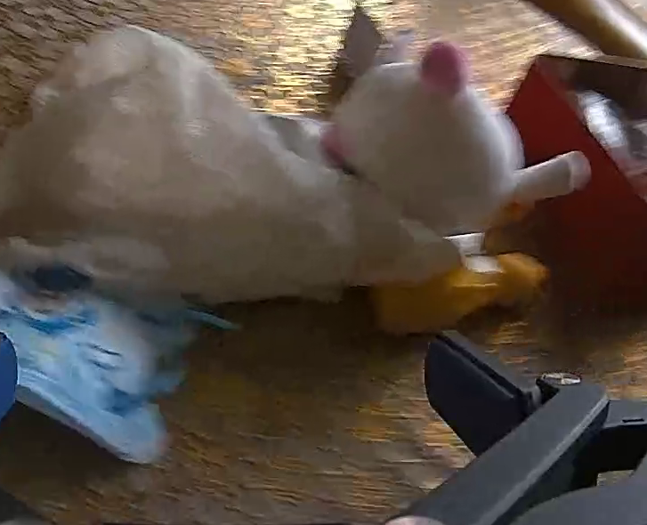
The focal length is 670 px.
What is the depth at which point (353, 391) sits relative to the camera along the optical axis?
0.281m

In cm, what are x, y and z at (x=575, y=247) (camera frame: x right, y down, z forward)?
(15.7, -0.6, 39.3)

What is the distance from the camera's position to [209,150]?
27.2cm

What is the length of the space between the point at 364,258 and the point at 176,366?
90mm

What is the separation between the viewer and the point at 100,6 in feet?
1.313

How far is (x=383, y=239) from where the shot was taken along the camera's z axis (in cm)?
28.3

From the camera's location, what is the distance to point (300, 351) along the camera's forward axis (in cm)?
28.5

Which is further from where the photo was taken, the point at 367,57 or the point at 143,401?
the point at 367,57

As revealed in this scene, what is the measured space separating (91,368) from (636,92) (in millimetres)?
475

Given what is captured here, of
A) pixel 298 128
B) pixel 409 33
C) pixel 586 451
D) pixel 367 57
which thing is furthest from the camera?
pixel 409 33

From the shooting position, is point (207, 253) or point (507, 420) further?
point (207, 253)

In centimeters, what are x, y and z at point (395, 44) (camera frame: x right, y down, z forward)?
(4.8, -13.7, 40.8)

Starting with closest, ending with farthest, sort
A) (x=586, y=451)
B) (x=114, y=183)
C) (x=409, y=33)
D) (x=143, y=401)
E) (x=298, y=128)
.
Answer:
(x=586, y=451), (x=143, y=401), (x=114, y=183), (x=298, y=128), (x=409, y=33)

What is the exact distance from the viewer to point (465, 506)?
67mm

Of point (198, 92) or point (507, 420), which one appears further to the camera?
point (198, 92)

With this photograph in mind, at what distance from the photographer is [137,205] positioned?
0.865 feet

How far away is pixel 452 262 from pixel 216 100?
4.85 inches

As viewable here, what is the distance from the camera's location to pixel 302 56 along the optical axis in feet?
1.420

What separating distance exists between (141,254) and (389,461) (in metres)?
0.131

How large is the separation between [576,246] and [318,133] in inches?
6.95

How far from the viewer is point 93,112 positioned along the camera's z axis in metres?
0.260

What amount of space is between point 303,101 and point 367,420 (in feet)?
0.690

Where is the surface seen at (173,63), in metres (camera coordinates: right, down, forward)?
(-0.064, -0.085, 0.272)
